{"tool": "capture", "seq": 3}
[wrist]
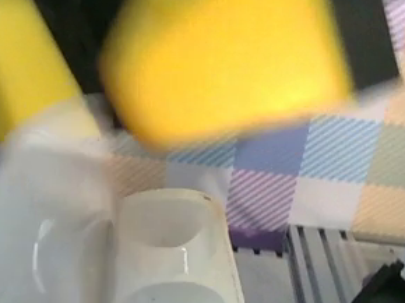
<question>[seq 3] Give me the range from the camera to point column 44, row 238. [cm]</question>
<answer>6.8</answer>
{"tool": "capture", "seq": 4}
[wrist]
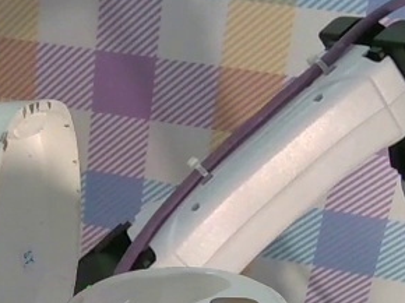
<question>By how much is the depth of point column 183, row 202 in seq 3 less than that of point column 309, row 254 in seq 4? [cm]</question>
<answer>70.4</answer>
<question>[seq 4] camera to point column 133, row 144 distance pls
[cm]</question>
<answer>80.2</answer>
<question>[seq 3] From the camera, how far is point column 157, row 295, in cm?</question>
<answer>7.0</answer>
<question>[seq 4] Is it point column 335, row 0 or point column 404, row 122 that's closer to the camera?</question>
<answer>point column 404, row 122</answer>
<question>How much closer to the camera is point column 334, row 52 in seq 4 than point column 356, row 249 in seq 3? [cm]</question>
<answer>38.9</answer>
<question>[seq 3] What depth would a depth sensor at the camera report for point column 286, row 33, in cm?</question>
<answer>8.5</answer>
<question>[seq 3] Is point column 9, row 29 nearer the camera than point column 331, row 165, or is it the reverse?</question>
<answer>point column 9, row 29</answer>
